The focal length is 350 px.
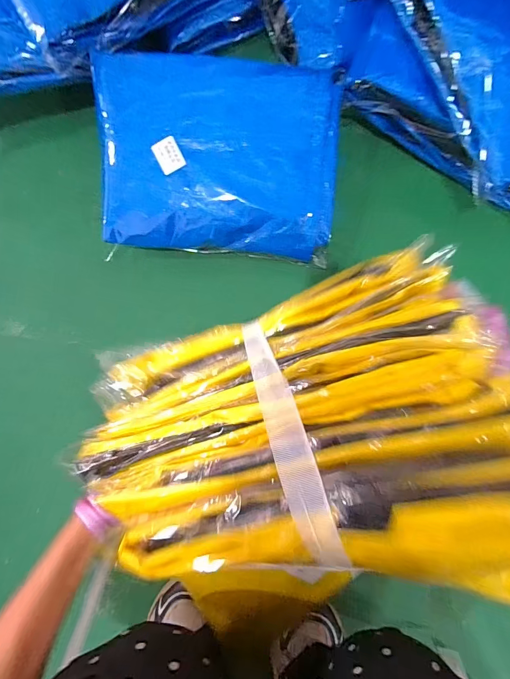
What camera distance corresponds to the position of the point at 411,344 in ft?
0.924

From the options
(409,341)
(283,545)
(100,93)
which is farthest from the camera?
(100,93)

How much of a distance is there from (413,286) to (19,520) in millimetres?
758

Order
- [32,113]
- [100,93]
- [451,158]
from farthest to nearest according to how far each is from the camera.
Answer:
1. [32,113]
2. [451,158]
3. [100,93]

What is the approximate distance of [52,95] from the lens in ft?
1.994

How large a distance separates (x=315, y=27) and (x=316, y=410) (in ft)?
1.751

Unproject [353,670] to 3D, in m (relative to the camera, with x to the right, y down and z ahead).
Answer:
(0.064, 0.216, 0.228)

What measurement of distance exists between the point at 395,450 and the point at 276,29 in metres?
0.588

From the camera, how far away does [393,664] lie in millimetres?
223

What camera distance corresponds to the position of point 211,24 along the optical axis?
52.4 cm

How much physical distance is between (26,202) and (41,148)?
0.294ft

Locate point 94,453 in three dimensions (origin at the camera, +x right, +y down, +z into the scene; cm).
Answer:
(-13.4, 9.5, 29.2)

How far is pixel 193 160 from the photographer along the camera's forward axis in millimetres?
457

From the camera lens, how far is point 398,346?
0.285 meters

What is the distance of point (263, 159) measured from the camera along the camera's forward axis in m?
0.457

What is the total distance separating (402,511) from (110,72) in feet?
1.911

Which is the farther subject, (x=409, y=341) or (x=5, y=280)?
(x=5, y=280)

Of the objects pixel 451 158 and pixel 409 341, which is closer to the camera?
pixel 409 341

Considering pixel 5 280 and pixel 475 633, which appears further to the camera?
pixel 5 280

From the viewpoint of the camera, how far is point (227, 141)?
0.454m

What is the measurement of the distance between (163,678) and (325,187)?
1.671ft

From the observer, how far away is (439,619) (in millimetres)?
506

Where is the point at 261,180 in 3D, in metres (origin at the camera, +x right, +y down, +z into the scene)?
(0.009, -0.211, 0.463)
